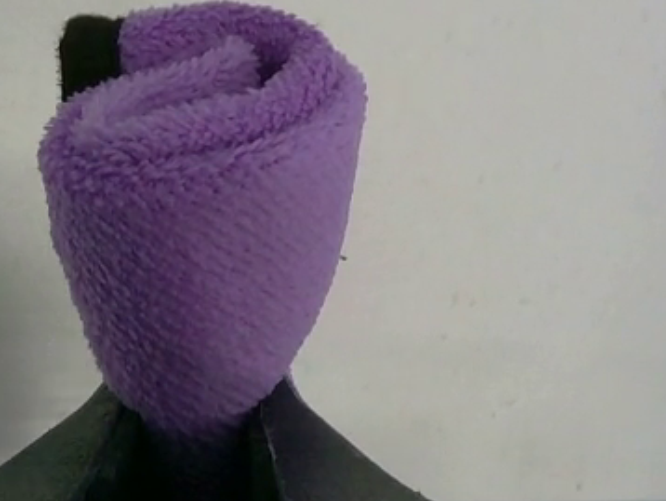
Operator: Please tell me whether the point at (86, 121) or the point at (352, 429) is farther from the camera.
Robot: The point at (352, 429) is further.
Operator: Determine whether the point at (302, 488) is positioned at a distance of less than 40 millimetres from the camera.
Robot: no
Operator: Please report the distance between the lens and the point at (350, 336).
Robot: Maybe 336 millimetres.
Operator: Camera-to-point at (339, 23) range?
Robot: The camera is 315 millimetres from the point at (339, 23).
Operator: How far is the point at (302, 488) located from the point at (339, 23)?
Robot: It's about 269 millimetres.
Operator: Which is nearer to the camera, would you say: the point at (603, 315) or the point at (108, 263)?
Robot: The point at (108, 263) sits closer.
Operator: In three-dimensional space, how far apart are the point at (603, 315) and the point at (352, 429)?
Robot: It comes to 223 millimetres.
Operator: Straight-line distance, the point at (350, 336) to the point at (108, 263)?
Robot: Roughly 251 millimetres in a straight line.
